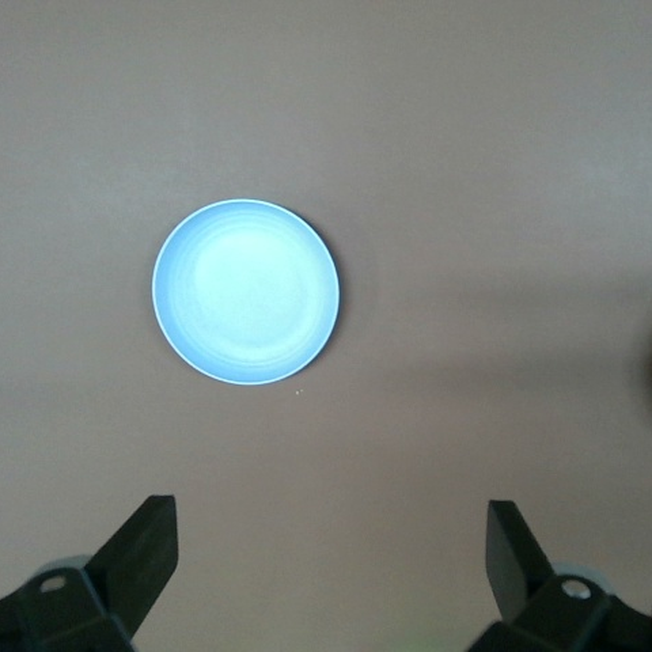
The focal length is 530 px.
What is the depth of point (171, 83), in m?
0.543
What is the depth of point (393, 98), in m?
0.544
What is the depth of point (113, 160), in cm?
55.7
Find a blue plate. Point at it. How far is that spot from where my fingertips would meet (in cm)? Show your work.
Where the fingertips would meet: pixel (332, 530), depth ≈ 16.4 cm
Blue plate: pixel (245, 290), depth ≈ 57.3 cm
Forward = object depth − fingertip depth = 57.3 − 16.4 = 40.9 cm
Right of the fingertips ≈ -12.1 cm
Down from the fingertips ≈ -10.7 cm
Distance = √(forward² + right² + down²) = √(40.9² + (-12.1)² + (-10.7)²) = 44.0 cm
